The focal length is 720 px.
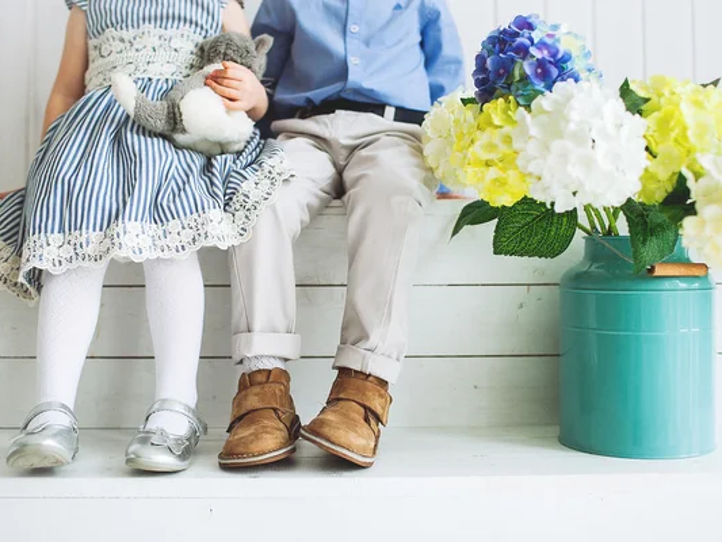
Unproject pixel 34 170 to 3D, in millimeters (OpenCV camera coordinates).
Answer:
(-471, -145, 1030)

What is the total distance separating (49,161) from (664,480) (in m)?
0.90

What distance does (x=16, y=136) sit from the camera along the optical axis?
1.44 m

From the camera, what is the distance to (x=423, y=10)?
4.34 ft

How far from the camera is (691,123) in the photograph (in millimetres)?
803

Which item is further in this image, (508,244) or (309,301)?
(309,301)

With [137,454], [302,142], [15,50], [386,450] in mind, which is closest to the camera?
[137,454]

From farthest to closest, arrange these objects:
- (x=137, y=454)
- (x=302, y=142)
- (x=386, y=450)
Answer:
(x=302, y=142) > (x=386, y=450) > (x=137, y=454)

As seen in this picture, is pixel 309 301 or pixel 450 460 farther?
pixel 309 301

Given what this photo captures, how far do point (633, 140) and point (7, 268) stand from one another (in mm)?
858

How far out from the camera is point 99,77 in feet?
3.77

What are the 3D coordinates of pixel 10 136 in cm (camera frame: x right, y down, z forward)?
(-71, -27, 144)

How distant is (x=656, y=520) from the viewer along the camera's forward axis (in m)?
0.85

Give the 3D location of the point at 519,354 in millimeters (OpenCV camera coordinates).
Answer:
(252, 133, 1156)

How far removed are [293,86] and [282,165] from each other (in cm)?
33

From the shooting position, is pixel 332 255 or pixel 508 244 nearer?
pixel 508 244

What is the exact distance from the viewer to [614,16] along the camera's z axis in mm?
1523

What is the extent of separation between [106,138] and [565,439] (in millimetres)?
776

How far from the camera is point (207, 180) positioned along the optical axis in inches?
40.0

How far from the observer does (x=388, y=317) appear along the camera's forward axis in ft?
3.18

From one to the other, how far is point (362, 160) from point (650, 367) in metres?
0.51

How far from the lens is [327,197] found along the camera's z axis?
3.72 feet

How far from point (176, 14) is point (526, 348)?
0.78 metres
